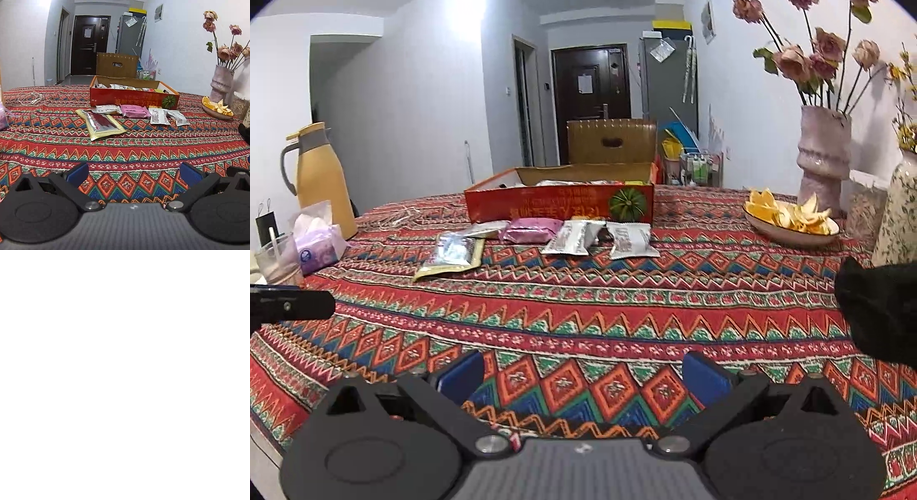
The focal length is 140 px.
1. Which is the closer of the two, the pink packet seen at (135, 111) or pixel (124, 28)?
The pink packet seen at (135, 111) is in front.
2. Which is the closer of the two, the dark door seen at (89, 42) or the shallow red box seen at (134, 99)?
The shallow red box is in front.
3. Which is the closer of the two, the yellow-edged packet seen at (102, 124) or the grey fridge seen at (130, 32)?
The yellow-edged packet is in front.
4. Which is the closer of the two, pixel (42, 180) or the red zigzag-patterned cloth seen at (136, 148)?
Pixel (42, 180) is in front.
